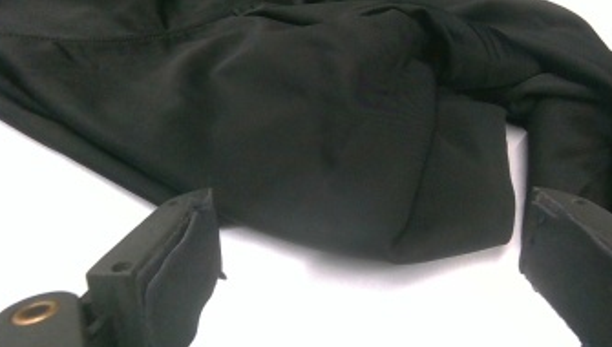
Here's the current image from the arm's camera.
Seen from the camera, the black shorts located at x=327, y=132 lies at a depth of 0.160 m.
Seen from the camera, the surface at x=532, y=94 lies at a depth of 0.195 m.
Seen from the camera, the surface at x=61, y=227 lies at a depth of 0.159 m.
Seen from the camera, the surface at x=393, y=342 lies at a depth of 0.138 m.
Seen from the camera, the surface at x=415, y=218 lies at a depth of 0.146 m.
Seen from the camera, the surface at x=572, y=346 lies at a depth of 0.140 m.
